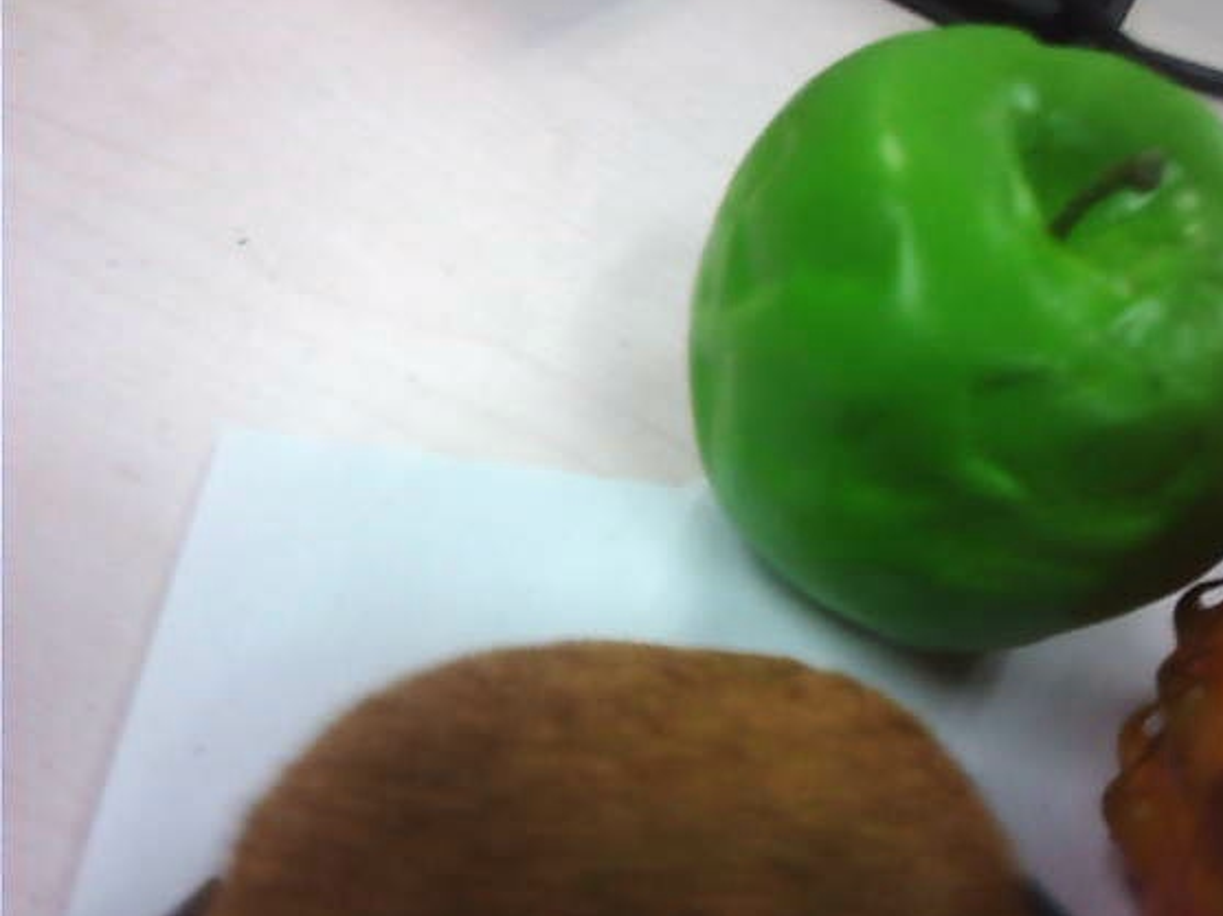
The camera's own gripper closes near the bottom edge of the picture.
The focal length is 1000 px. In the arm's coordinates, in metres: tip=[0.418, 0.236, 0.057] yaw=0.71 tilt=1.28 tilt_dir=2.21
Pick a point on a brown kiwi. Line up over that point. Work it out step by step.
Brown kiwi: at (604, 846)
Where the gripper would land: (622, 891)
Offset right in the picture ~ -0.005 m
Offset up in the picture ~ -0.004 m
Picture right, in the arm's axes = (cos(yaw), sin(yaw)) = (cos(0.71), sin(0.71)) = (0.758, 0.652)
Picture up, in the arm's axes = (-sin(yaw), cos(yaw)) = (-0.652, 0.758)
Move = offset right * picture right + offset up * picture up = -0.005 * (0.758, 0.652) + (-0.004) * (-0.652, 0.758) = (-0.001, -0.006) m
New position = tip + move = (0.418, 0.236) + (-0.001, -0.006) = (0.417, 0.230) m
Distance to move = sqrt((-0.001)**2 + (-0.006)**2) = 0.006 m
Lined up already (within 0.02 m)? 0.006 < 0.02, so yes
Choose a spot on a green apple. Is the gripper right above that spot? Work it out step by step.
Green apple: at (1002, 330)
Where the gripper would land: (622, 891)
Offset right in the picture ~ 0.028 m
Offset up in the picture ~ 0.045 m
Picture right, in the arm's axes = (cos(yaw), sin(yaw)) = (cos(0.71), sin(0.71)) = (0.758, 0.652)
Picture up, in the arm's axes = (-sin(yaw), cos(yaw)) = (-0.652, 0.758)
Move = offset right * picture right + offset up * picture up = 0.028 * (0.758, 0.652) + 0.045 * (-0.652, 0.758) = (-0.008, 0.052) m
New position = tip + move = (0.418, 0.236) + (-0.008, 0.052) = (0.410, 0.288) m
Distance to move = sqrt((-0.008)**2 + 0.052**2) = 0.053 m
Lined up (within 0.02 m)? 0.053 >= 0.02, so no
